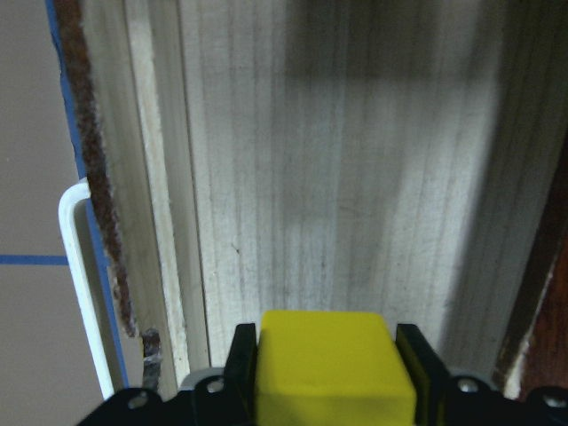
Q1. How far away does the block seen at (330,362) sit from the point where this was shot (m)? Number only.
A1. 0.124

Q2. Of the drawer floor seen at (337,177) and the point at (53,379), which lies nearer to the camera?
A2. drawer floor seen at (337,177)

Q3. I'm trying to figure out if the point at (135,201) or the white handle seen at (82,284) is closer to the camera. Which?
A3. point at (135,201)

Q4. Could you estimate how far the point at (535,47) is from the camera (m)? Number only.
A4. 0.189

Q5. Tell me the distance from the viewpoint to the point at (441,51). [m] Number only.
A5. 0.190

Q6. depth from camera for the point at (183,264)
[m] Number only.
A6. 0.204

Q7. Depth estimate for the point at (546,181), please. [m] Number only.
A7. 0.216

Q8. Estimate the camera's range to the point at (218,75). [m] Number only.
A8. 0.195

